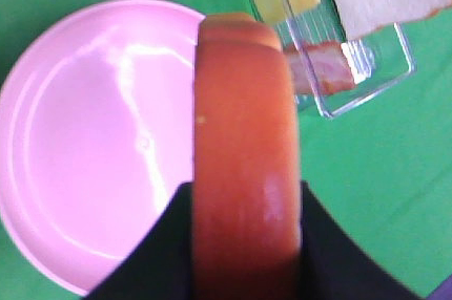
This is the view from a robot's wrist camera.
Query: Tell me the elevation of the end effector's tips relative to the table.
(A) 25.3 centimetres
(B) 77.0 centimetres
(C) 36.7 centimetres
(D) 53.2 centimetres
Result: (A)
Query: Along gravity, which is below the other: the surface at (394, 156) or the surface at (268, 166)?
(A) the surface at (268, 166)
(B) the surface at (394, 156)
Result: (B)
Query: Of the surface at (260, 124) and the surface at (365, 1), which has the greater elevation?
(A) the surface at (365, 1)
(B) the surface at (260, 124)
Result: (B)
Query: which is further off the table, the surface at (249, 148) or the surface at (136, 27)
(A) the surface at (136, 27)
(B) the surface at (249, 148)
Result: (B)
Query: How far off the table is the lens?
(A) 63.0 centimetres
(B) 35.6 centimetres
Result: (B)
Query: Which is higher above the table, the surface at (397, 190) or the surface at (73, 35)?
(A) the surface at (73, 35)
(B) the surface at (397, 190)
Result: (A)
